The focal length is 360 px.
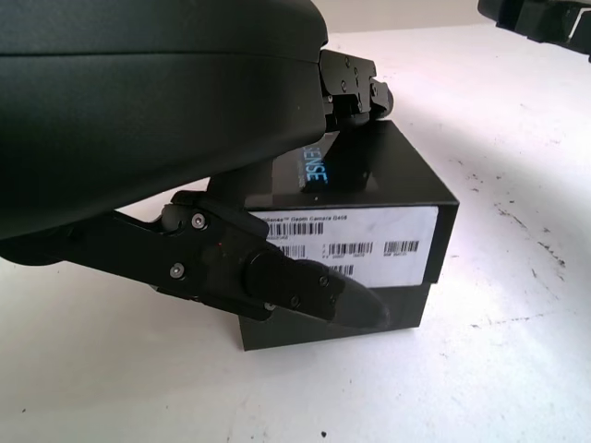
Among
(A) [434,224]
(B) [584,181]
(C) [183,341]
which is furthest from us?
(B) [584,181]

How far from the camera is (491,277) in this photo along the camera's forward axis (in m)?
0.21

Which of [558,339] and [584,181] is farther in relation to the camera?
[584,181]

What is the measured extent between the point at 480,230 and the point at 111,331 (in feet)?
0.74

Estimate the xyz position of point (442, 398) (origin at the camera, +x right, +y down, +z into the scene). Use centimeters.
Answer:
(6.5, 8.0, 15.9)

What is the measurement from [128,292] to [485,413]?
0.18 m

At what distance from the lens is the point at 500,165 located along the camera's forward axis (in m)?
0.29

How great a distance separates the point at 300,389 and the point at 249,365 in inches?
1.02

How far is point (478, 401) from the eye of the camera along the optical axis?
15.8cm

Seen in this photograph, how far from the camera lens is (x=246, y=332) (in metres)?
0.16

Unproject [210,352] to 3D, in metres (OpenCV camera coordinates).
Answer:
(-0.041, 0.064, 0.173)

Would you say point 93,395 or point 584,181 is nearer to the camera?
point 93,395

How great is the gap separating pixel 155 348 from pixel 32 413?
0.172 feet

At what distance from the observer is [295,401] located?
6.23 inches

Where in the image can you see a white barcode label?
[351,245]

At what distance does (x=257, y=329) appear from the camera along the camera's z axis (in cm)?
16.3

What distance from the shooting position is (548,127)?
0.33m

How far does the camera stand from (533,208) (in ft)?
0.83
